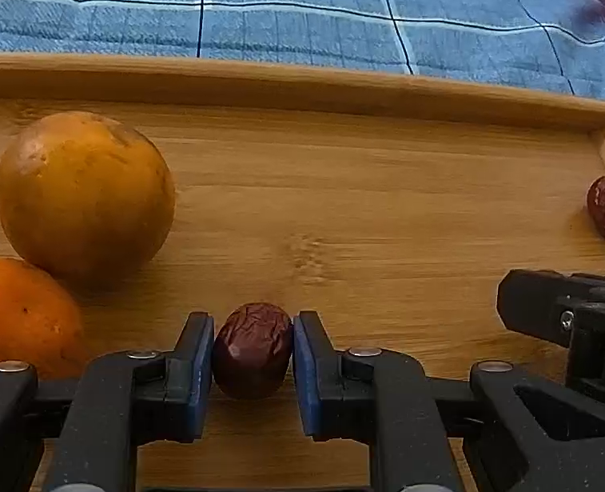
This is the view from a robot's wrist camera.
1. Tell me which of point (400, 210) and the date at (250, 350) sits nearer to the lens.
the date at (250, 350)
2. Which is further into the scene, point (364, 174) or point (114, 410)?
point (364, 174)
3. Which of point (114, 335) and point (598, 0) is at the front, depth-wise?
point (114, 335)
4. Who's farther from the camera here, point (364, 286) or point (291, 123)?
point (291, 123)
